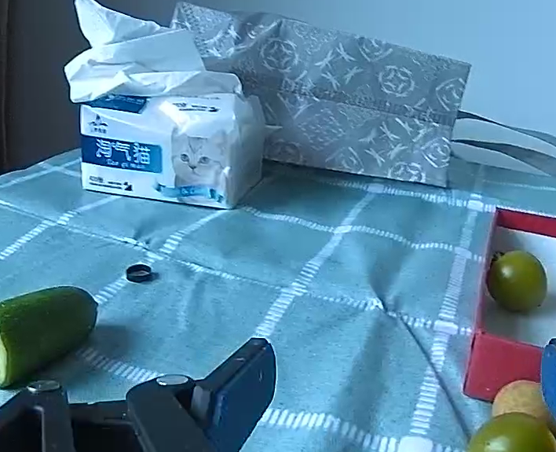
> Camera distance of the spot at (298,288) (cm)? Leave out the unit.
33.7
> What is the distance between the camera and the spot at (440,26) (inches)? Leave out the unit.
29.3
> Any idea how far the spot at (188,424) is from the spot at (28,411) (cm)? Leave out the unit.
3.1
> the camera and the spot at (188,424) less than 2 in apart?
no
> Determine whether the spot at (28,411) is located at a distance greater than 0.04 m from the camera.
yes
